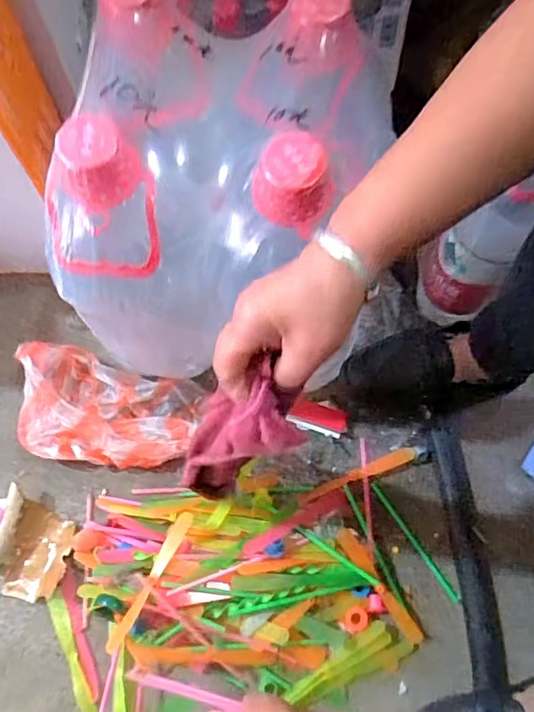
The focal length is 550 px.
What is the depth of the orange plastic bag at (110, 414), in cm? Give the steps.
Edge pixels: (22, 398), (196, 420)
Real span ≈ 22.0 cm
Span in the image = √((196 - 22)² + (420 - 398)²) = 175 px
Distance from the camera = focal length · real span / span in the image = 550 · 22.0 / 175 = 69.1 cm
